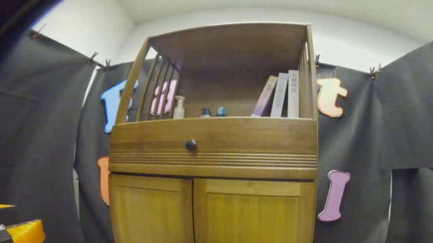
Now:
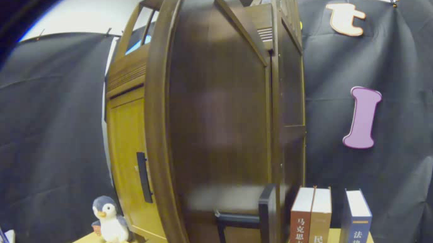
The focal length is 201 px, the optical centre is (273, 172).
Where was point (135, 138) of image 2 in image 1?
[158, 231]
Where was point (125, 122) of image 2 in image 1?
[139, 207]
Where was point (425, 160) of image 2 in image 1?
[380, 224]
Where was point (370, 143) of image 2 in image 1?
[338, 216]
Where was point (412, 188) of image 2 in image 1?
out of view
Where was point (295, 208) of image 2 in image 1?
out of view
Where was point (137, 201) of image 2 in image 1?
out of view
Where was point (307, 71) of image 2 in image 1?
hidden
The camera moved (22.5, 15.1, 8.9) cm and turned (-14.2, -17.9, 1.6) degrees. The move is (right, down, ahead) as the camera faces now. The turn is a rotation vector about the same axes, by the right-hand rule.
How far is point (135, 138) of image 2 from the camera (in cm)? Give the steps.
Match in image 1: (158, 231)
Lens distortion: too large to triangulate
Estimated depth ≈ 43.6 cm
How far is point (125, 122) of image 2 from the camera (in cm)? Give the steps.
Match in image 1: (139, 207)
Lens distortion: too large to triangulate
Estimated depth ≈ 43.2 cm
